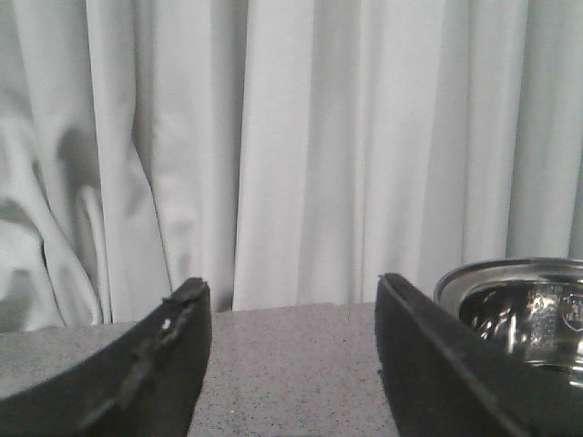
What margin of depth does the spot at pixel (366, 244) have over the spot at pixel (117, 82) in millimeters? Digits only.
123

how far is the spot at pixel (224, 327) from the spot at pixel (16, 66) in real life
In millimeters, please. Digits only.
403

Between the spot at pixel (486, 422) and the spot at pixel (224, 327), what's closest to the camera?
spot at pixel (486, 422)

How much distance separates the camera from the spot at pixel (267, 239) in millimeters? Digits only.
580

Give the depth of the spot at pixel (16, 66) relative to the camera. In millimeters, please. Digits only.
545

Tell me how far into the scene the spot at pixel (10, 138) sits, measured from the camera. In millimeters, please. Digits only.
559

